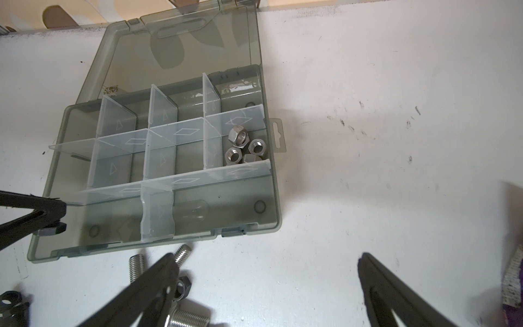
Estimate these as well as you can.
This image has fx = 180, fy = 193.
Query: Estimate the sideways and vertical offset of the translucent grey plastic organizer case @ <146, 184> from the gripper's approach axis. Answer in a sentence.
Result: The alignment correction needed for the translucent grey plastic organizer case @ <146, 184> in the gripper's frame is 136 mm left and 27 mm down.
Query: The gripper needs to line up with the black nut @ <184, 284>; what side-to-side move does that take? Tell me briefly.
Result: 95 mm left or so.
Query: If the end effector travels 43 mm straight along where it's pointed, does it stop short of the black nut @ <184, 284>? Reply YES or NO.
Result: YES
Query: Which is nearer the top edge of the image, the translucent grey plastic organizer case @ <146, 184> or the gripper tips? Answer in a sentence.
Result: The translucent grey plastic organizer case @ <146, 184> is closer to the top edge than the gripper tips.
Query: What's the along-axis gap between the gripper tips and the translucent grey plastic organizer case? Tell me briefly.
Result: Close to 112 mm.
